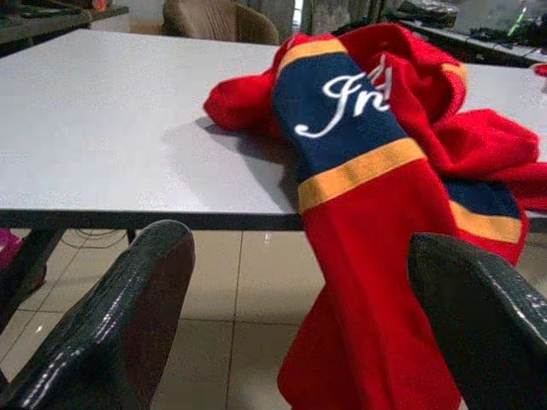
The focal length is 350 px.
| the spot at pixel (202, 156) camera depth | 32.8 cm. |
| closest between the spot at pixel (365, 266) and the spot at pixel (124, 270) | The spot at pixel (124, 270). |
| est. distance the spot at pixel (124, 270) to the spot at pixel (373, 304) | 20.2 cm. |
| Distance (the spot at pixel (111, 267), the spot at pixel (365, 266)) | 18.6 cm. |
